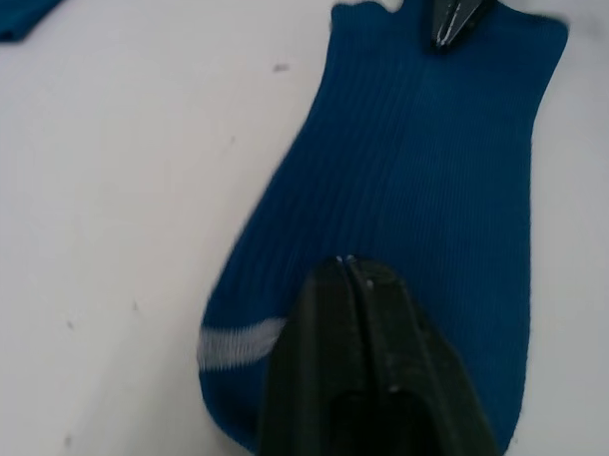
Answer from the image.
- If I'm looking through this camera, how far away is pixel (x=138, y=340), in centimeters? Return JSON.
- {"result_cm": 9.9}
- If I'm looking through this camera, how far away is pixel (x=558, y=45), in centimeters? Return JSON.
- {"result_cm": 15.3}
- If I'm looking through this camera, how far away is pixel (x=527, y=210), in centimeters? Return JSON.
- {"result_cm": 11.1}
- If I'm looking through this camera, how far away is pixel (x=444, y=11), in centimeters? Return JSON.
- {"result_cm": 14.8}
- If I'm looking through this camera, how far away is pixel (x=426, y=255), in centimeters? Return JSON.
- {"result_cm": 10.3}
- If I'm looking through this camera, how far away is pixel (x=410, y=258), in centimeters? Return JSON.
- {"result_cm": 10.3}
